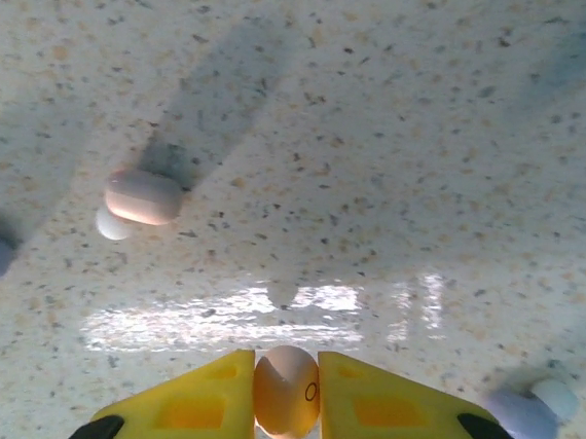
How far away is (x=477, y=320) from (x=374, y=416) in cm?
7.0

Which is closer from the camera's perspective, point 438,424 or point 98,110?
point 438,424

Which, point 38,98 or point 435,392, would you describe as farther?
point 38,98

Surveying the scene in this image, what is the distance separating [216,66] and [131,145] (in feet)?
0.11

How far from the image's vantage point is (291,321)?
0.424 ft

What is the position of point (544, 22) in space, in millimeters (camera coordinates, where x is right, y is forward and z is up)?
(65, 105, 51)

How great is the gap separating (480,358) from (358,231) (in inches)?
2.30

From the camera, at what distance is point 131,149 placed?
11.8 cm

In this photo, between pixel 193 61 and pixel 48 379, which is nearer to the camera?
pixel 193 61

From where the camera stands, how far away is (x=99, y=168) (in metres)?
0.12

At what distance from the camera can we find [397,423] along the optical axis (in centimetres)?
7.2

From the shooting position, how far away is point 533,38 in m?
0.11

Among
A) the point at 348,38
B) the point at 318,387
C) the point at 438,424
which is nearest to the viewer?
the point at 438,424

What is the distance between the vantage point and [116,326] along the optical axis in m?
0.13

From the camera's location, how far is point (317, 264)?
0.407ft

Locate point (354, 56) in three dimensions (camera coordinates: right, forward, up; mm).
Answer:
(16, 109, 44)

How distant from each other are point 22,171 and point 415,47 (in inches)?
4.75

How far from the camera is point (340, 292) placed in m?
0.13

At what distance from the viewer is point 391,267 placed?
12.3 centimetres

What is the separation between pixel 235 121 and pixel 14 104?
6.6cm

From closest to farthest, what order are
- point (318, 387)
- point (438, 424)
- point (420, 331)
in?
1. point (438, 424)
2. point (318, 387)
3. point (420, 331)

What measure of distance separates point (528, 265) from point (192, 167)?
4.12 inches

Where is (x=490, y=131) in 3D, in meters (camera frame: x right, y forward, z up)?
(0.055, 0.112, 0.024)
